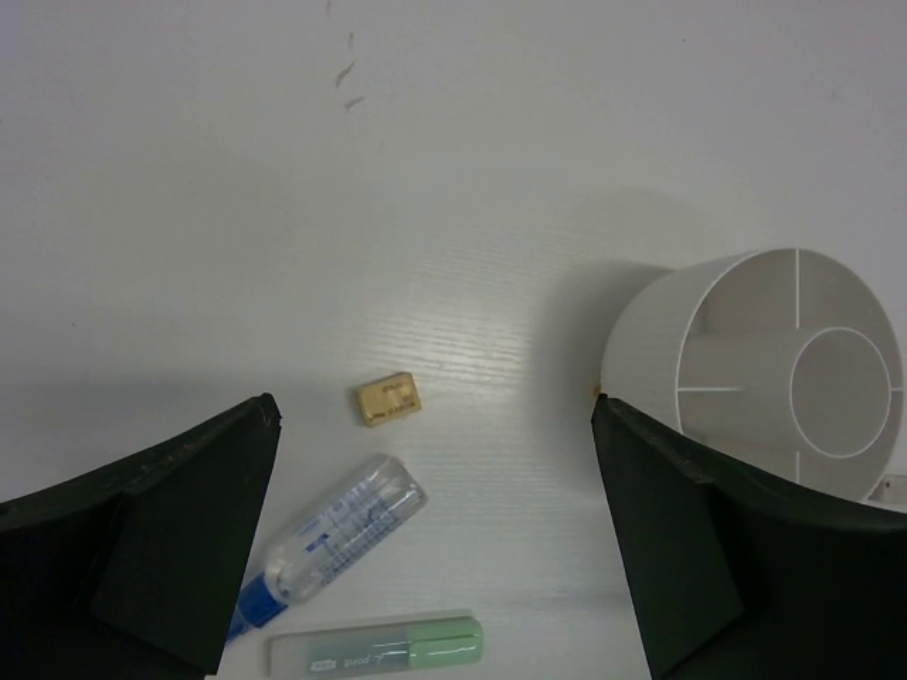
Based on the photo, the length of the small yellowish eraser at (391, 397) is estimated at 3.2 centimeters.
From where the picture was taken, the small yellowish eraser at (391, 397) is about 30.9 centimeters away.
Width-wise, the small yellowish eraser at (391, 397) comes in at 2.2 centimeters.
